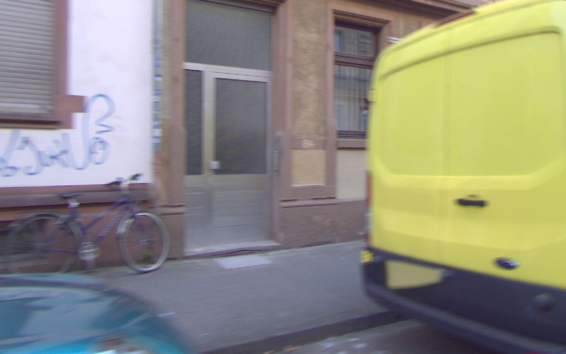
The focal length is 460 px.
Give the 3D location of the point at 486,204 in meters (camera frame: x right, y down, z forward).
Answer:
(1.24, 0.16, 2.77)

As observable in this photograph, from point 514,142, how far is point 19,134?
16.2ft

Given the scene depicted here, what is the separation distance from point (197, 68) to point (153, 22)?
856 millimetres

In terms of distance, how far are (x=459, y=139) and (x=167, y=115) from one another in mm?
3938

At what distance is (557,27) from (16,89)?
17.4ft

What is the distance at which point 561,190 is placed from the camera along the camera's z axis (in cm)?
241

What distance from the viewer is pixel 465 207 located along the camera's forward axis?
287cm

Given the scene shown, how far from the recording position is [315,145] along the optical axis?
696cm

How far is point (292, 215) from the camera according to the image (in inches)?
266

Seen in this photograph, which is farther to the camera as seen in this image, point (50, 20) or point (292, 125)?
point (292, 125)

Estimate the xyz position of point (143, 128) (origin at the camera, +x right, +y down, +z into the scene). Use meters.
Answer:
(-1.74, -0.59, 5.75)

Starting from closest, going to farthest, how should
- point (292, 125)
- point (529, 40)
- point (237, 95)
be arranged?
point (529, 40), point (292, 125), point (237, 95)

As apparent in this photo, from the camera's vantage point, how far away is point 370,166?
3743mm

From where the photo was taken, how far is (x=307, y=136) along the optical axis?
22.6ft

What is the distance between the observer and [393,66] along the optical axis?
3519 millimetres

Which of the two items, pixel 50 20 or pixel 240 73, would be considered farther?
pixel 240 73

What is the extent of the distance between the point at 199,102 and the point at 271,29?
153 cm

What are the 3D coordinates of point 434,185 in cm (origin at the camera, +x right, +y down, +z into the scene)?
(104, 5, 310)

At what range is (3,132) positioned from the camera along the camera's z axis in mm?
5039

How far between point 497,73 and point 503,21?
1.00ft

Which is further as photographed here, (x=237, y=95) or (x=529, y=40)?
(x=237, y=95)

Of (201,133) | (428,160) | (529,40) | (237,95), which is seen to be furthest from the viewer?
(237,95)

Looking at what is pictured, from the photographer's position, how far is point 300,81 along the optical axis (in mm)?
6734
